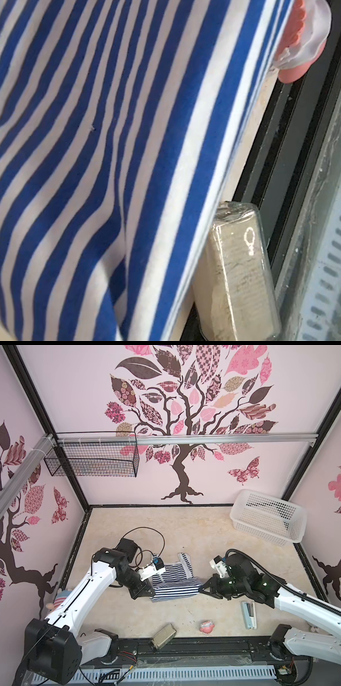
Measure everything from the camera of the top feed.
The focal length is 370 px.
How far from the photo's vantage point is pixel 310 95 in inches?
12.64

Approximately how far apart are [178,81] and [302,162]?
260 mm

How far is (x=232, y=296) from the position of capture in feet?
0.756

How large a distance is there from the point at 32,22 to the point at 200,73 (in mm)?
80

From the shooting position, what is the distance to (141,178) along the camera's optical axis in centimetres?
7.8

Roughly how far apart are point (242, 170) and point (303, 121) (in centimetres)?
7.2

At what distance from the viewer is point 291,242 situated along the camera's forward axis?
0.307 meters

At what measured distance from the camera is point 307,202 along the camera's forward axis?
31.4cm

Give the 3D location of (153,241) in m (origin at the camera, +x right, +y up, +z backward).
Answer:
(-0.004, -0.014, -0.076)

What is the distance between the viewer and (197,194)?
78mm

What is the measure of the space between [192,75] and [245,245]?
17.4 cm

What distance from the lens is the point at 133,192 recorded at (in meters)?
0.079

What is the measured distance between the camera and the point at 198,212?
0.079m

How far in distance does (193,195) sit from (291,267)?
0.255m

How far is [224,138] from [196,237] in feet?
0.067

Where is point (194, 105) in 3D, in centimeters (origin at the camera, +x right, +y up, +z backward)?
(0.5, 1.2, -7.6)

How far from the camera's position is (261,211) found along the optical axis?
295mm

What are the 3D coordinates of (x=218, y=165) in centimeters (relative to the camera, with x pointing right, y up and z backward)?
(1.0, 0.1, -7.9)
